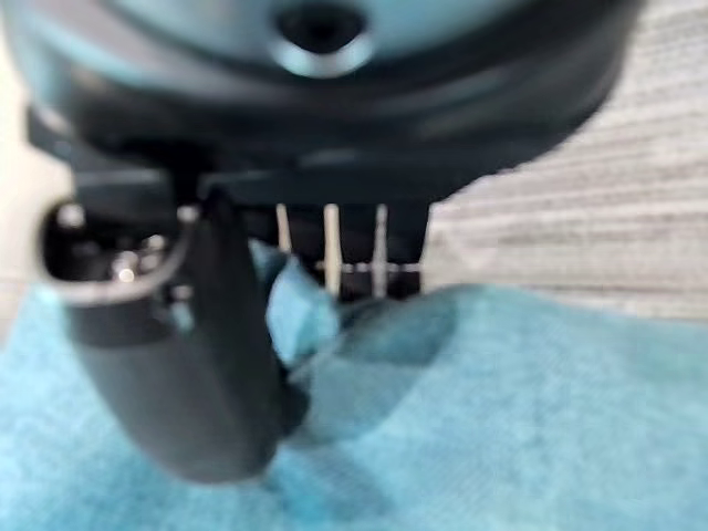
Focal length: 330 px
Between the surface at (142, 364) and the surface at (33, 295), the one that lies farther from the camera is the surface at (33, 295).
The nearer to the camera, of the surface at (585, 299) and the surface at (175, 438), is the surface at (175, 438).
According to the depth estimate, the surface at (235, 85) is 0.044 metres from the camera.
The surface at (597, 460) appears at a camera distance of 0.087 metres.
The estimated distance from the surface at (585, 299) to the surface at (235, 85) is 0.319 metres.
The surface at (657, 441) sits 0.084 metres from the camera.
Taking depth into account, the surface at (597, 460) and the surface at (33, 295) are 0.188 metres apart.
